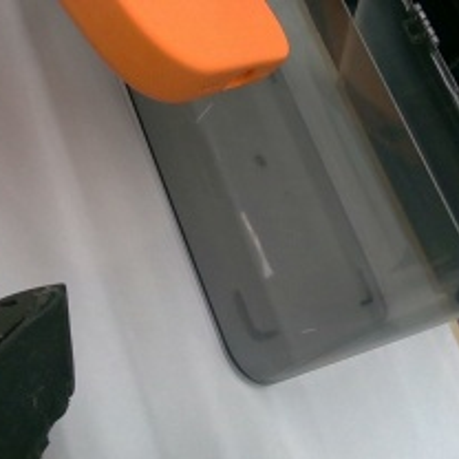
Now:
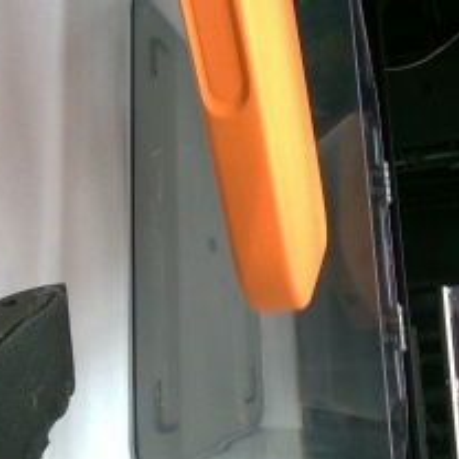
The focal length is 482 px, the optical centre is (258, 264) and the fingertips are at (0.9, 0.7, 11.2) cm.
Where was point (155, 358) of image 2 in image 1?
[225, 271]
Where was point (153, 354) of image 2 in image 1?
[220, 267]
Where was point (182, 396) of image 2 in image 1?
[273, 305]
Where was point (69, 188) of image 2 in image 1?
[73, 144]
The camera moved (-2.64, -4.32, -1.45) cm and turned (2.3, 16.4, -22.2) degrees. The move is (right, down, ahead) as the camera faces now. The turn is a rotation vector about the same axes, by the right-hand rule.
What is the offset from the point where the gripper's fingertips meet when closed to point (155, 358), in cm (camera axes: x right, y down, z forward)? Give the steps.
In image 1: (225, 271)
Lens distortion: small
With the camera's turn undone = (225, 271) rotated by (-2.3, -16.4, 22.2) degrees = (79, 250)
Shift in y = 250 − 358 = -108 px
Pixels from centre = 250 − 264 = -14 px
Depth = (focal length × move down − pixels from centre × move ahead) / shift = (482 × (-4.32) − (-14) × (-1.45)) / (-108) = (-2082.24 − 20.3) / (-108) = -2102.54 / (-108) = 19.5 cm
Right of the camera = (x − centre x) × depth / focal length = (155 − 258) × 19.5 / 482 = -4.2 cm
Down from the camera = (y − centre y) × depth / focal length = (358 − 264) × 19.5 / 482 = 3.8 cm
Offset = (right, down, depth) − fingertips = (-4.2, 3.8, 19.5) − (0.9, 0.7, 11.2) = (-5.1, 3.1, 8.3) cm
If I closed now, would that point be between the fingertips? no
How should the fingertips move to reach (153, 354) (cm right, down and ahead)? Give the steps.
In image 1: (220, 267)
Lens distortion: small
With the camera's turn undone = (220, 267) rotated by (-2.3, -16.4, 22.2) degrees = (75, 244)
Shift in y = 244 − 354 = -110 px
Pixels from centre = 244 − 264 = -20 px
Depth = (focal length × move down − pixels from centre × move ahead) / shift = (482 × (-4.32) − (-20) × (-1.45)) / (-110) = (-2082.24 − 29) / (-110) = -2111.24 / (-110) = 19.2 cm
Right of the camera = (x − centre x) × depth / focal length = (153 − 258) × 19.2 / 482 = -4.2 cm
Down from the camera = (y − centre y) × depth / focal length = (354 − 264) × 19.2 / 482 = 3.6 cm
Offset = (right, down, depth) − fingertips = (-4.2, 3.6, 19.2) − (0.9, 0.7, 11.2) = (-5.1, 2.9, 8.0) cm
If I closed now, would that point be between the fingertips? no
